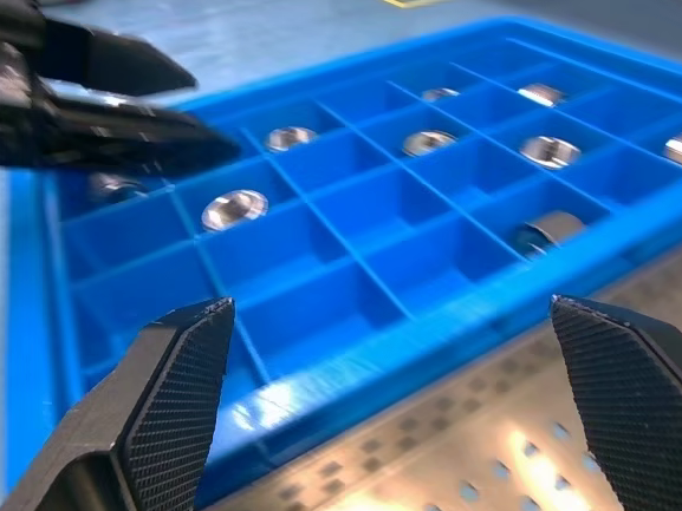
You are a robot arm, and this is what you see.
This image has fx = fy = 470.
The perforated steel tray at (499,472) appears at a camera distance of 7 inches.
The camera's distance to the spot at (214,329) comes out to 4 inches.
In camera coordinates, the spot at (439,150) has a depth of 10 inches.
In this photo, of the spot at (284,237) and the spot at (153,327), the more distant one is the spot at (284,237).
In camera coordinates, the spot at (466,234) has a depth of 9 inches.
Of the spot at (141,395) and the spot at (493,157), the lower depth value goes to the spot at (141,395).
